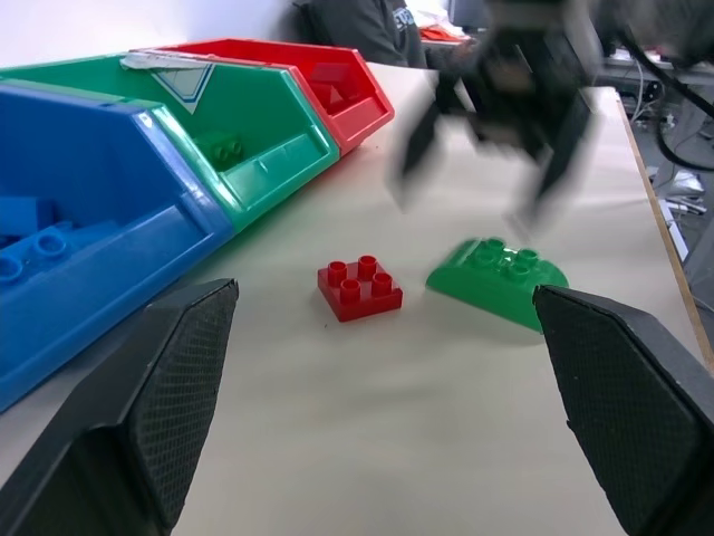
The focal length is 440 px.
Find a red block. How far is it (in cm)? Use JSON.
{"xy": [358, 289], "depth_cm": 19.4}
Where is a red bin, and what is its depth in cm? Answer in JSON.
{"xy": [333, 77], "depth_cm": 34.2}
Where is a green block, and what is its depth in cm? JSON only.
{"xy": [484, 274], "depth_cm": 20.2}
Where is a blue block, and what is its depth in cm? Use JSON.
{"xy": [119, 242], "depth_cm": 15.9}
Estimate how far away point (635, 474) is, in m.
0.066
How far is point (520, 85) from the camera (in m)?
0.212
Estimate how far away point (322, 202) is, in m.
0.300
